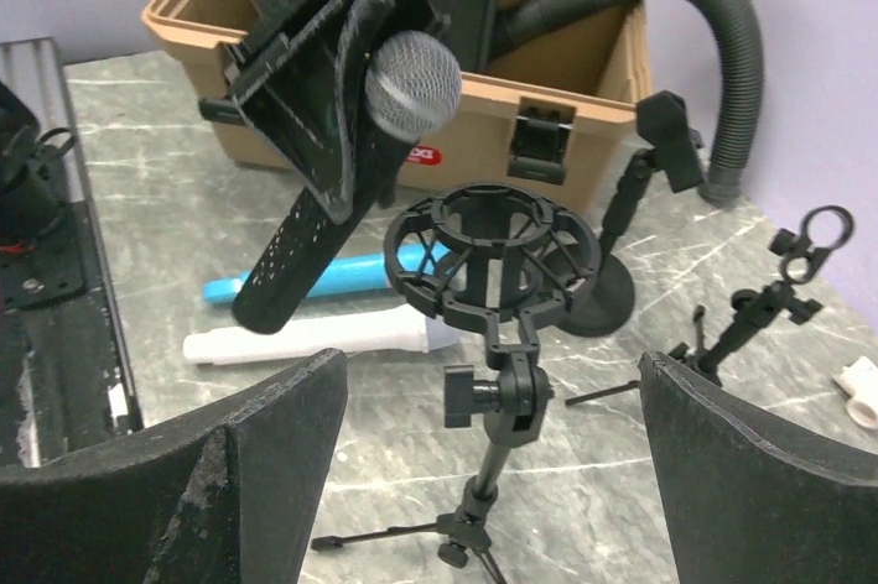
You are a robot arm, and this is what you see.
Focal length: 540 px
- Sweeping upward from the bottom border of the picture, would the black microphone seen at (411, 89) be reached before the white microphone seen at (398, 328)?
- no
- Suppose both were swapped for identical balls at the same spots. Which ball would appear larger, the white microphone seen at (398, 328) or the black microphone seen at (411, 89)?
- the black microphone
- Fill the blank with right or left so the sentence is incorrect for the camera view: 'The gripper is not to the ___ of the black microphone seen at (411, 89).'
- right
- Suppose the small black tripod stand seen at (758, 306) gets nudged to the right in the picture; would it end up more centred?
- no
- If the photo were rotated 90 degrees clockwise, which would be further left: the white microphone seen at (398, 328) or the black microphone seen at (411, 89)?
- the white microphone
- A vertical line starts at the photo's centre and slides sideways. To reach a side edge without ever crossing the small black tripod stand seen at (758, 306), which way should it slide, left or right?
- left
